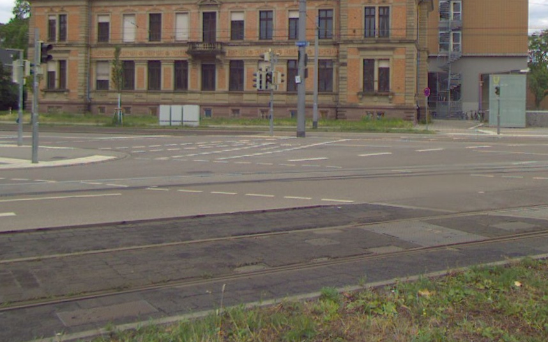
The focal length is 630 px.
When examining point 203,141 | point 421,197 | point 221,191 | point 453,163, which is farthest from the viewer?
point 203,141

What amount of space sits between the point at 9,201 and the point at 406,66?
143ft

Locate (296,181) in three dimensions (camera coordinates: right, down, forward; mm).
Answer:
(435, 186, 12010)

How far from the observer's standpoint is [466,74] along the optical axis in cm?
7528

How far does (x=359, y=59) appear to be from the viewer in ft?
166

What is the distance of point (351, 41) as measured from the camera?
5052 centimetres

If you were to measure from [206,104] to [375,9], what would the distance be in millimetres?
16704

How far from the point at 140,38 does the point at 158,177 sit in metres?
46.0

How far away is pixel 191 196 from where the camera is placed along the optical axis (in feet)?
33.0

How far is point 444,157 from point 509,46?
2419 inches

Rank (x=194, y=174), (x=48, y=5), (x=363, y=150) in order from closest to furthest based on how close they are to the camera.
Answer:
(x=194, y=174)
(x=363, y=150)
(x=48, y=5)

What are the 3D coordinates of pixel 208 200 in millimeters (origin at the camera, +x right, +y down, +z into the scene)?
(-1000, 416, 9697)

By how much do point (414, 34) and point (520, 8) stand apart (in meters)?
24.4

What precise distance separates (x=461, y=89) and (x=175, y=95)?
37358 mm

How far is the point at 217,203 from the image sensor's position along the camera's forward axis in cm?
923

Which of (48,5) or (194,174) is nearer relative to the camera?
(194,174)

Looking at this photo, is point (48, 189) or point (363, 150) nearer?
point (48, 189)

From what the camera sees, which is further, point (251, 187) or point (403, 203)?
point (251, 187)

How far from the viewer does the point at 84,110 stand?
53.4 metres

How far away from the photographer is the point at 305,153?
18.9 m

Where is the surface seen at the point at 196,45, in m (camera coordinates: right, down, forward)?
(-6.73, -10.44, 53.65)

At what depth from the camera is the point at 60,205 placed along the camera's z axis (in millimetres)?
9101

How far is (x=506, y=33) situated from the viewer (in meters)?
73.3
